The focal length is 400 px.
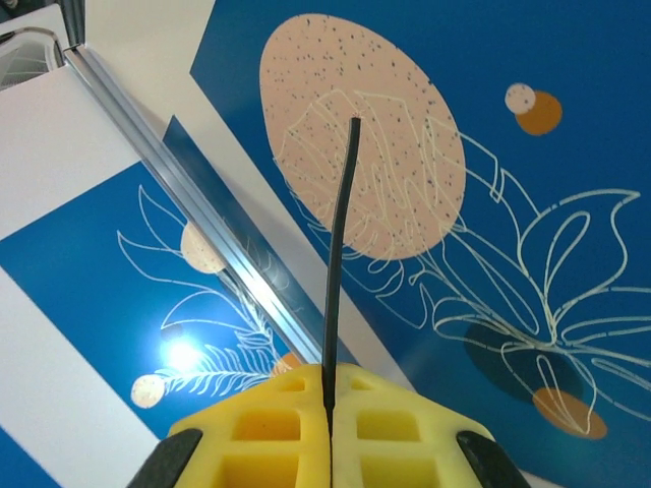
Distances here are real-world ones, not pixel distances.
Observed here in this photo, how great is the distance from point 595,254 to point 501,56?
0.135 metres

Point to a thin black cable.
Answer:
(336, 255)

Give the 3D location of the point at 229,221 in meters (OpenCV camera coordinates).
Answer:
(-0.157, -0.038, 0.667)

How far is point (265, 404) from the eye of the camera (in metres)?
0.073

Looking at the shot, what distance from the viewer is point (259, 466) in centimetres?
6.0

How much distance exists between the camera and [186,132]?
57.9 centimetres

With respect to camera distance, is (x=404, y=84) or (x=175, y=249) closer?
(x=404, y=84)

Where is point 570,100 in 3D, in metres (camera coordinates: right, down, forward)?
(0.129, -0.075, 0.207)

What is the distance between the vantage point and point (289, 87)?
363 millimetres

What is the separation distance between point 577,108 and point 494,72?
1.89 inches

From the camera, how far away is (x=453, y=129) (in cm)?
26.8

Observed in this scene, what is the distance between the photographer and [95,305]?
24.09 inches

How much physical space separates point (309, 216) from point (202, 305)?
0.315m

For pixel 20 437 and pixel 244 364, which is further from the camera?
pixel 244 364

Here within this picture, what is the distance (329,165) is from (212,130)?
0.692 ft

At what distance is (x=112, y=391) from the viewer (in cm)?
60.5

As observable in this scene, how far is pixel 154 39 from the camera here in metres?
0.481

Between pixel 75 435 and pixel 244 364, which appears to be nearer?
pixel 75 435
